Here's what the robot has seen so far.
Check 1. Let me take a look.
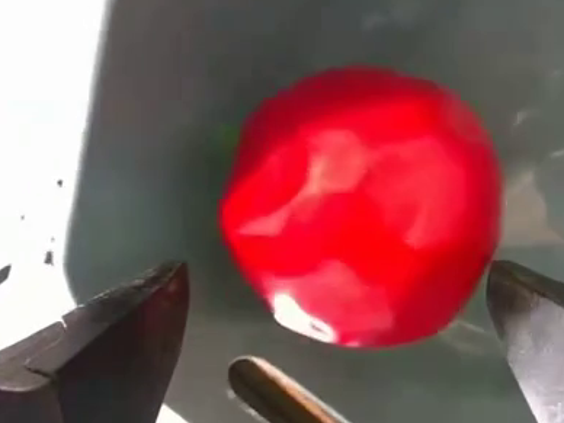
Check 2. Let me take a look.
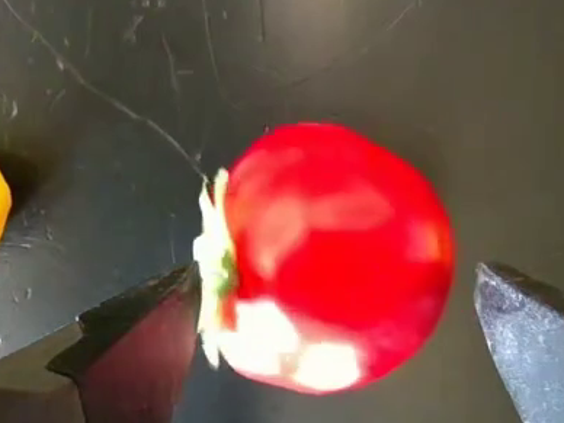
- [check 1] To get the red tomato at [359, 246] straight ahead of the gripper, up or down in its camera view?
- up
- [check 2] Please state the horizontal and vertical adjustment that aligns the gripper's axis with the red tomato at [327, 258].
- 4 millimetres left, 8 millimetres up
